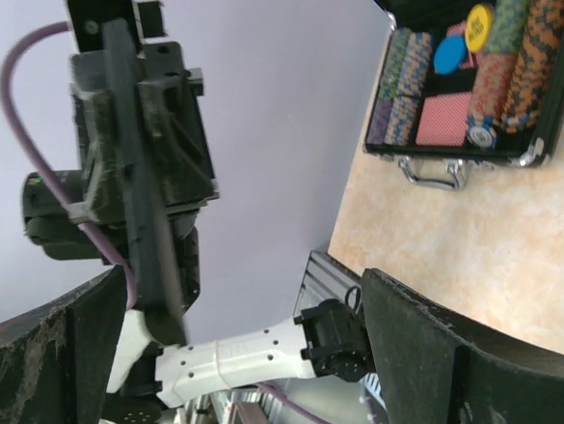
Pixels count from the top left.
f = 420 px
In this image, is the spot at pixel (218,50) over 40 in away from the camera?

nope

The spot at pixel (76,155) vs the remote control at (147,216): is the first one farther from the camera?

yep

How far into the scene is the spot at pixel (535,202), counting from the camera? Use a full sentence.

The depth of the spot at pixel (535,202) is 44.7 cm.

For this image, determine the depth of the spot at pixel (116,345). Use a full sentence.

Along the camera's viewing axis, the spot at pixel (116,345) is 13.1 cm out.

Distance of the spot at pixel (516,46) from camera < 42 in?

yep

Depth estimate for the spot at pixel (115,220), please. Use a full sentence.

The camera sees the spot at pixel (115,220) at a depth of 20.5 cm.

